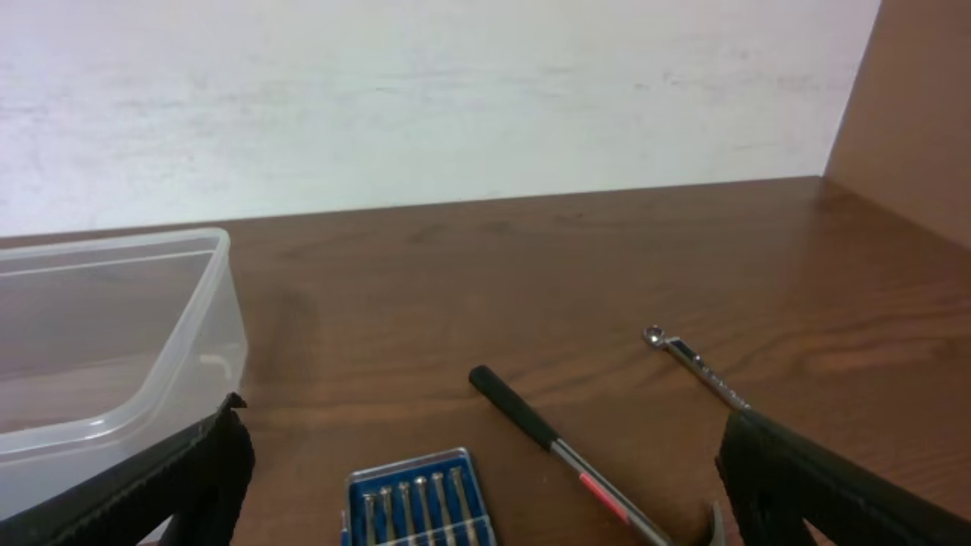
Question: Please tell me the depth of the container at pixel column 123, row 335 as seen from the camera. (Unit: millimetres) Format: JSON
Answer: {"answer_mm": 357}

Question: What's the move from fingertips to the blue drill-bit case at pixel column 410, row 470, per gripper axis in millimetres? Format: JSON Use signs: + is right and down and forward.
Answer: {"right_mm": -42, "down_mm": 155, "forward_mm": 141}

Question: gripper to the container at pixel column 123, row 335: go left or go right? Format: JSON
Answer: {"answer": "left"}

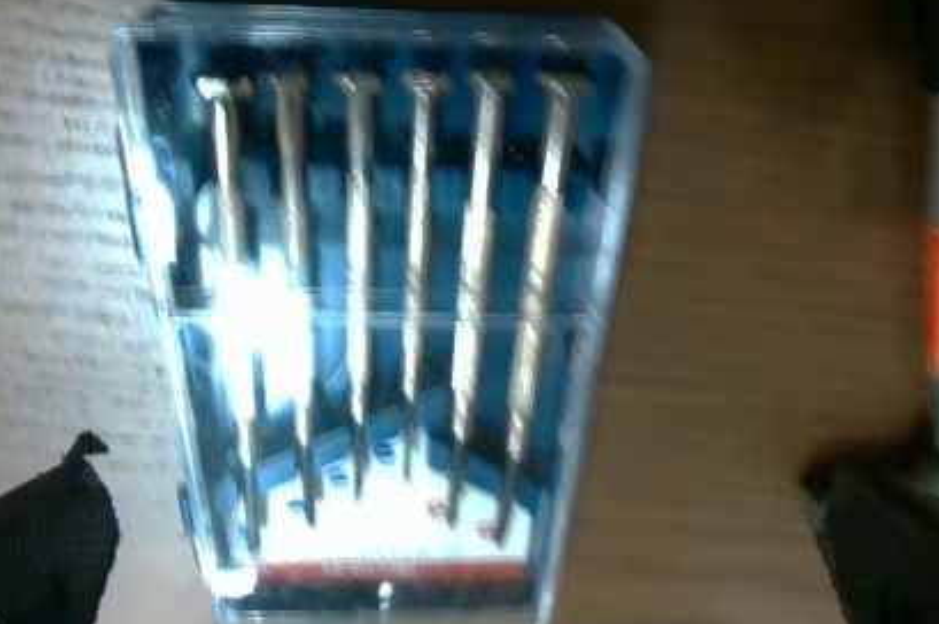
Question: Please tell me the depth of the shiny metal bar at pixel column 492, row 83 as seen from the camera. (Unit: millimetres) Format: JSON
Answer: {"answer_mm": 107}

